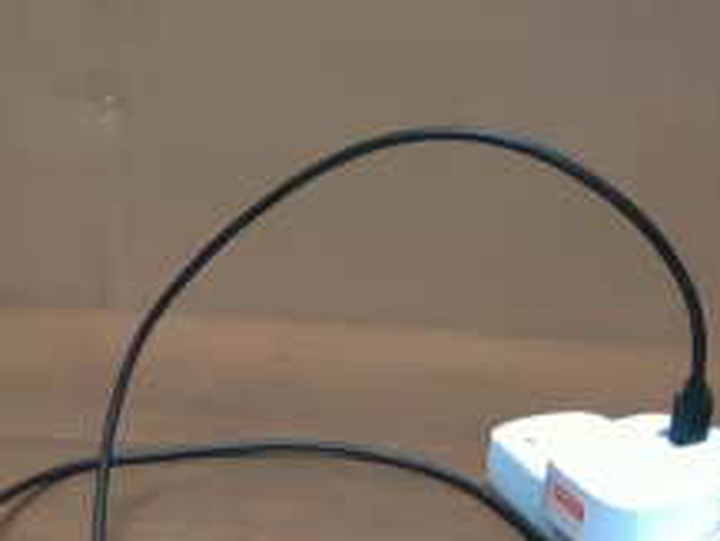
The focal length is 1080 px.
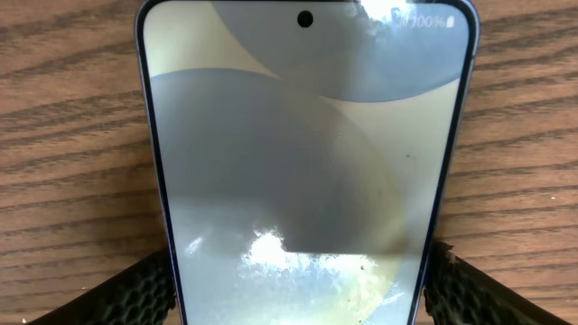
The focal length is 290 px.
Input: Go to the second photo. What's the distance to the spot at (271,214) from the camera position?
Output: The depth is 7.9 cm.
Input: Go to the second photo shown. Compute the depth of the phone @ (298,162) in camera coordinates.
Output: That's 7.3 cm.
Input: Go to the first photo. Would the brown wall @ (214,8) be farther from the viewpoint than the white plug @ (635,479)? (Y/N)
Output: Y
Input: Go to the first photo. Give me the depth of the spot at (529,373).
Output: Close to 58.5 cm.
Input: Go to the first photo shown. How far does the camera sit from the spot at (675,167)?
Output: I'd say 59.6 cm.
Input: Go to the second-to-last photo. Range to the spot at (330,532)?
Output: 43.6 cm or so.
